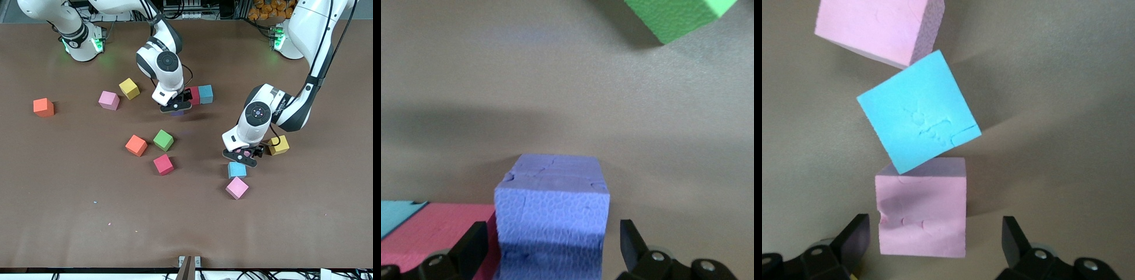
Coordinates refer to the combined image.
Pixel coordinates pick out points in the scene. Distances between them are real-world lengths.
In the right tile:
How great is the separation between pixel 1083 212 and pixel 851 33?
239 mm

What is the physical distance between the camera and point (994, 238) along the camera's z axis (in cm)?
21.9

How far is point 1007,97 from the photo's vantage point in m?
0.196

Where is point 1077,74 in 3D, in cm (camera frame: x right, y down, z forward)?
(10.7, -5.7, 19.0)

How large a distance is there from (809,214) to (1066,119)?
0.263m

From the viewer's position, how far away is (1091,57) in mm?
187

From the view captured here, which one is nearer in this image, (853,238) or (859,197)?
(853,238)

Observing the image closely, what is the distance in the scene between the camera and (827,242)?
20.8cm

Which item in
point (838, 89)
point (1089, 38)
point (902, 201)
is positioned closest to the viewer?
point (902, 201)

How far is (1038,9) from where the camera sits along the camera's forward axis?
18.3cm

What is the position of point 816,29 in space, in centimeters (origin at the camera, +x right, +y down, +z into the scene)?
(-8.3, -7.0, 13.9)

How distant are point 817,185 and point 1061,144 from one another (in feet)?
0.771

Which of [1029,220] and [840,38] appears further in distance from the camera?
[1029,220]

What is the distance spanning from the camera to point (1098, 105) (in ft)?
0.632

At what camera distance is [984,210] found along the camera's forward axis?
0.215 metres

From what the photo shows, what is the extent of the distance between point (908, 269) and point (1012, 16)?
0.258 metres

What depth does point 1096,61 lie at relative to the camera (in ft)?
0.613
